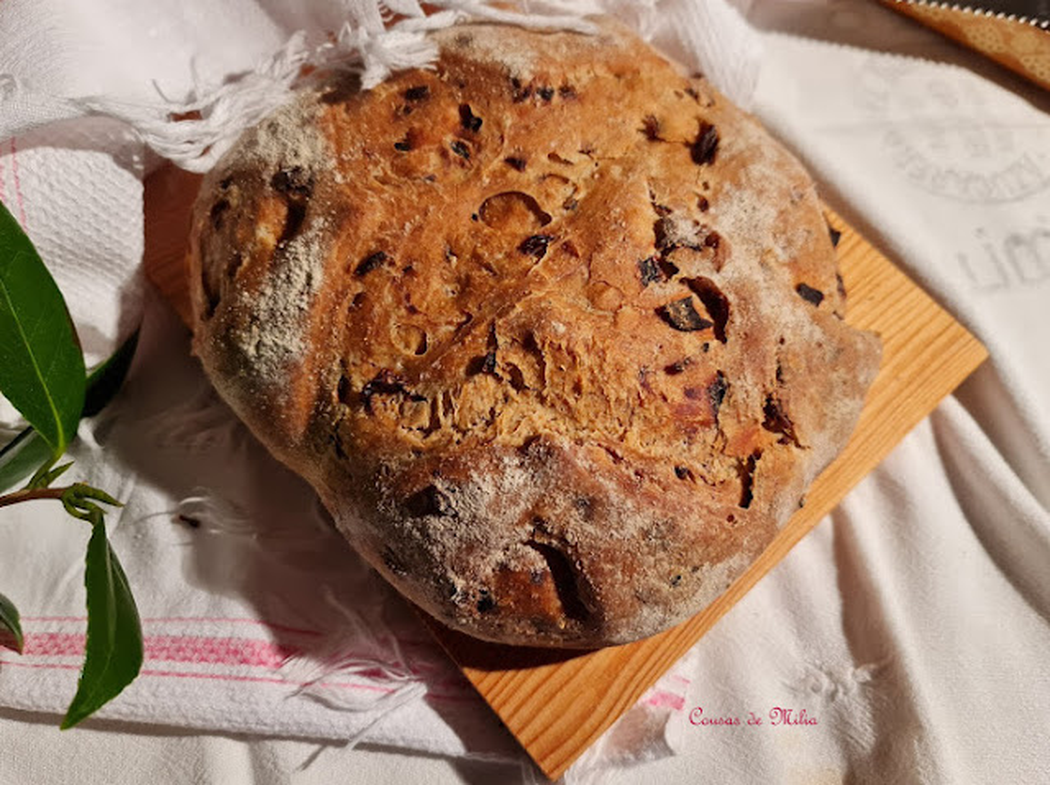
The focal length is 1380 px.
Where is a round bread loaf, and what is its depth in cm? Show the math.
Pixel: (530, 329)
Edge pixels: (215, 171), (816, 472)
Size in the image = √((816 - 215)² + (472 - 171)²) = 672 px
Physical size ≈ 23.8 cm
Distance = focal length · physical size / size in the image = 1380 · 23.8 / 672 = 48.9 cm
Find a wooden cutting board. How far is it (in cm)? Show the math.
Pixel: (625, 674)
Edge pixels: (186, 319), (986, 352)
Size in the image = √((986 - 186)² + (352 - 319)²) = 801 px
Physical size ≈ 32.6 cm
Distance = focal length · physical size / size in the image = 1380 · 32.6 / 801 = 56.2 cm
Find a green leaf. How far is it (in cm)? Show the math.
Pixel: (105, 631)
Edge pixels: (97, 710), (100, 519)
Size in the image = √((100 - 97)² + (710 - 519)²) = 191 px
Physical size ≈ 6.1 cm
Distance = focal length · physical size / size in the image = 1380 · 6.1 / 191 = 44.1 cm
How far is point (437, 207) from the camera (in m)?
0.496
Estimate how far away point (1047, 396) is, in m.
0.601
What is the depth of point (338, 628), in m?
0.546
